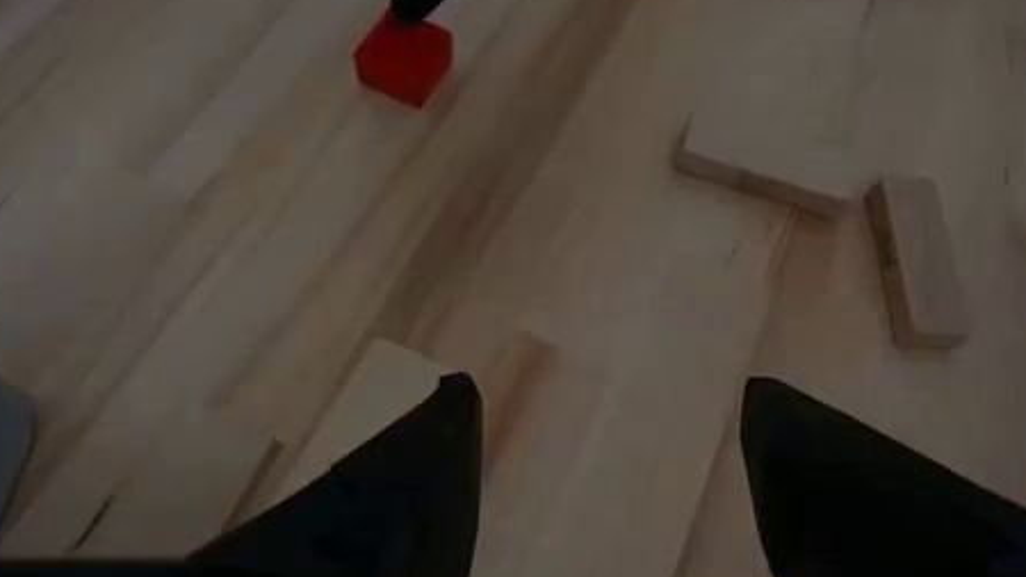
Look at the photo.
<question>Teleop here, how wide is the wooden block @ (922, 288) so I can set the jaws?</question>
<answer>1.1 inches</answer>
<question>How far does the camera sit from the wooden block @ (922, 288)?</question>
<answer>11.8 inches</answer>
